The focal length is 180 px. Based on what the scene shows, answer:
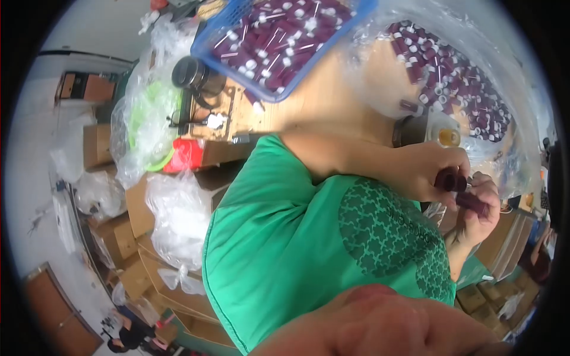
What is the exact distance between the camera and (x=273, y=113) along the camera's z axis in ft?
1.35

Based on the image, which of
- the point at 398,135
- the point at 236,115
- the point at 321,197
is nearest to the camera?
the point at 321,197

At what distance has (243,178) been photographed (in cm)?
23.0

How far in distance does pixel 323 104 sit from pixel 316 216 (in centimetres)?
31.5

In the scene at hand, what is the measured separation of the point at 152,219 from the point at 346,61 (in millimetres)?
1081

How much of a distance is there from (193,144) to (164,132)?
0.12 meters

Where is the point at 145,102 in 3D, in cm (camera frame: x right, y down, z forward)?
(-51.3, -31.8, 47.3)

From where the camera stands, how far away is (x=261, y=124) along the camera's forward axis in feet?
1.39

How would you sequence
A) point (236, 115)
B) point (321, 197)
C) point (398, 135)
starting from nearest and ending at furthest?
1. point (321, 197)
2. point (398, 135)
3. point (236, 115)

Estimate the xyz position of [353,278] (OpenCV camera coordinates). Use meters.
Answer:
(0.068, 0.088, 0.152)

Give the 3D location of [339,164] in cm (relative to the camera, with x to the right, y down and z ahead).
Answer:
(7.6, -3.3, 24.3)

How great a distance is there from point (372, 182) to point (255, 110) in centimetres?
32.8

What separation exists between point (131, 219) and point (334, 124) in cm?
98.7

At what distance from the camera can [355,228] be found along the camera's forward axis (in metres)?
0.18

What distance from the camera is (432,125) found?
0.22m

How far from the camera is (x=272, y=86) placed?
0.36 meters

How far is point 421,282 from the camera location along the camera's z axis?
6.07 inches

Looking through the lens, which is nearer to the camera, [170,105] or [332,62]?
[332,62]

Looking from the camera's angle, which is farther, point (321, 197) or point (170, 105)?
point (170, 105)

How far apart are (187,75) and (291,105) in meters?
0.25

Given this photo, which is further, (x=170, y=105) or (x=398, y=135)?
(x=170, y=105)

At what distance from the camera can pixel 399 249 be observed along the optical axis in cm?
17.9

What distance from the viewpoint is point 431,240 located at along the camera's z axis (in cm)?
19.1
